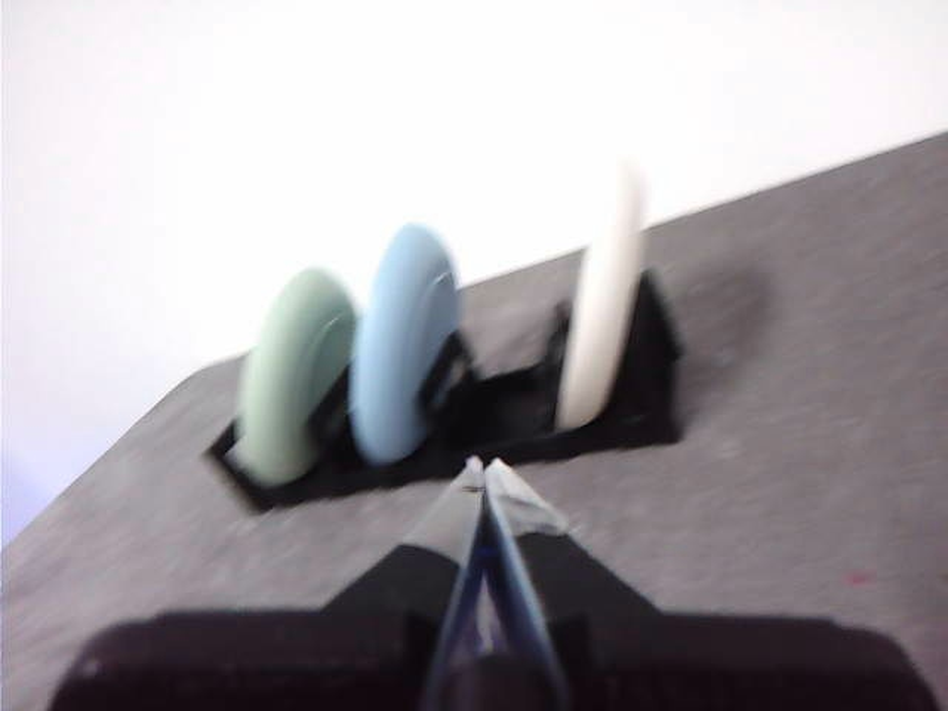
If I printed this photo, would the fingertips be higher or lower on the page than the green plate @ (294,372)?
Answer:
lower
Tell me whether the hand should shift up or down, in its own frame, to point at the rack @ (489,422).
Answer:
down
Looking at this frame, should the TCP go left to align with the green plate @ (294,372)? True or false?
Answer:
true
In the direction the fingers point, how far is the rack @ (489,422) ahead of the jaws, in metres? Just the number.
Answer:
0.390
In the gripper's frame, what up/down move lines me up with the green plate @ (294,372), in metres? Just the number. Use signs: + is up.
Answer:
-0.130
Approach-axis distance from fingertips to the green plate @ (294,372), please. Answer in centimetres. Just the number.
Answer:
36.5
